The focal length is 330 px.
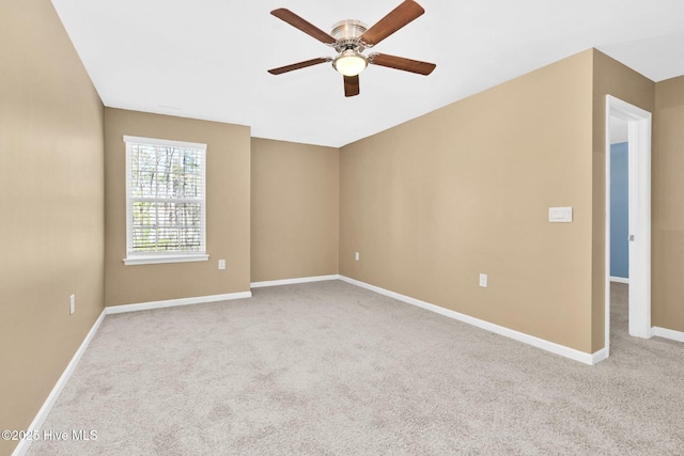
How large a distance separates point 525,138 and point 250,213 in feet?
12.6

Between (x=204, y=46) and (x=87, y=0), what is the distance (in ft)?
2.36

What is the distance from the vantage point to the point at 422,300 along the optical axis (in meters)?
4.23

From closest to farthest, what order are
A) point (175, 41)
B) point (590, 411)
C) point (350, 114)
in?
1. point (590, 411)
2. point (175, 41)
3. point (350, 114)

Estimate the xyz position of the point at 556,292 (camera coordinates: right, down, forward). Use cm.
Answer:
(179, 53, 279)

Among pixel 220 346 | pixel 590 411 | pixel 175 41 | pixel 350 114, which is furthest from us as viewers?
pixel 350 114

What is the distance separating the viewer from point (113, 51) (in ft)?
8.74

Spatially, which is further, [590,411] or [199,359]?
[199,359]

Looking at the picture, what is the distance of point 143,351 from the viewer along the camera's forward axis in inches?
110

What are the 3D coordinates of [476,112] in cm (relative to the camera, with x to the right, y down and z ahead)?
(139, -120, 347)

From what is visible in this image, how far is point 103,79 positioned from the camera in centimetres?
318

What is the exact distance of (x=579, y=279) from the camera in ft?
8.61

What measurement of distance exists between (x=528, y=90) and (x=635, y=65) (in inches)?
33.2

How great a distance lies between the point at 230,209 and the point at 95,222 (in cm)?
158

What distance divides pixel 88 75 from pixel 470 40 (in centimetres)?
330

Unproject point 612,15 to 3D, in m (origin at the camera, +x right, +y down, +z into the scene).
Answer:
(1.73, -1.36, 2.14)

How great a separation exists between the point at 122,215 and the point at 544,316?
459cm

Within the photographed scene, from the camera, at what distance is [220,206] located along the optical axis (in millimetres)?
4551

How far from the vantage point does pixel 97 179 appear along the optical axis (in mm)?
3463

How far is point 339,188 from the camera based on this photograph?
611 cm

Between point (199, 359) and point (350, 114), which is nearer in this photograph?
point (199, 359)

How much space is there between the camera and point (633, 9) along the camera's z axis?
2074 millimetres

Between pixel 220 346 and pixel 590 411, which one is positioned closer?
pixel 590 411
